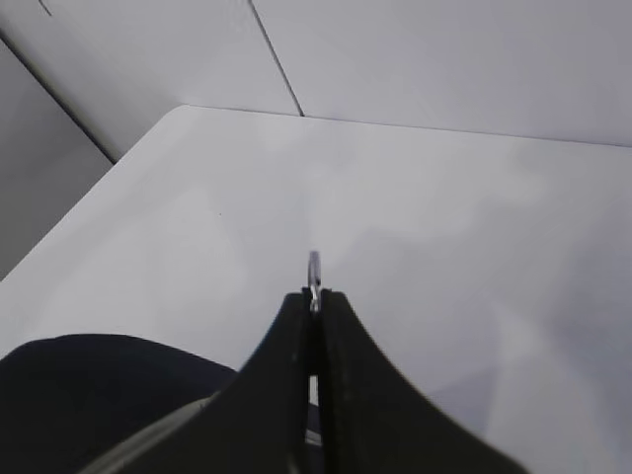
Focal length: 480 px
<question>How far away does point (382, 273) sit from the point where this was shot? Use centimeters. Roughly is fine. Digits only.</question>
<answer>41</answer>
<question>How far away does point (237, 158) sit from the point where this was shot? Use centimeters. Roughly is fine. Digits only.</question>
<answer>61</answer>
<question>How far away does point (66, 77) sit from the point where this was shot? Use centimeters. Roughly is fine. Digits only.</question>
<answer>91</answer>
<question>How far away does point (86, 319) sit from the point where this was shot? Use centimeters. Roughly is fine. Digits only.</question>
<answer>51</answer>
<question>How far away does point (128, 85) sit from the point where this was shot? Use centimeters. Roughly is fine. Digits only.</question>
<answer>80</answer>
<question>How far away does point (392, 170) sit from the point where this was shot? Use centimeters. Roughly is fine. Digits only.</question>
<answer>49</answer>
